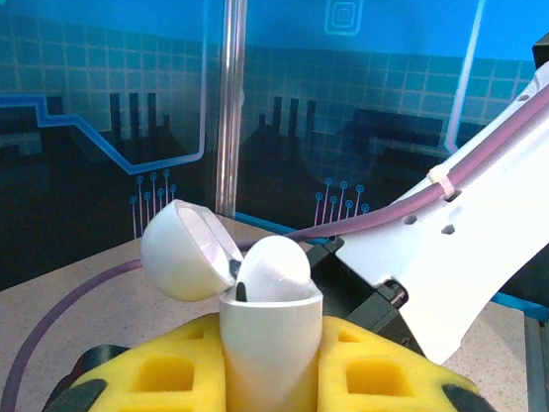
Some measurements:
Guess how far the lid located at 182,253 is from the lens. Answer in a sentence. The depth of the lid located at 182,253 is 7.0 cm.
The seated earbud located at 272,267 or the spot at pixel 331,161: which one is nearer the camera? Answer in a sentence. Between the seated earbud located at 272,267 and the spot at pixel 331,161, the one closer to the camera is the seated earbud located at 272,267.
i need the depth for the charging case located at 268,382
Answer in a sentence. Along the camera's viewing axis, the charging case located at 268,382 is 7.0 cm out.
Report the point-to-point distance between the charging case located at 268,382 and the lid located at 182,253. Answer in a sentence. Measured point to point, the charging case located at 268,382 and the lid located at 182,253 are 2.8 cm apart.
The seated earbud located at 272,267 to the spot at pixel 55,253, how far? Answer in a sentence. A string stretched from the seated earbud located at 272,267 to the spot at pixel 55,253 would measure 69.2 cm.
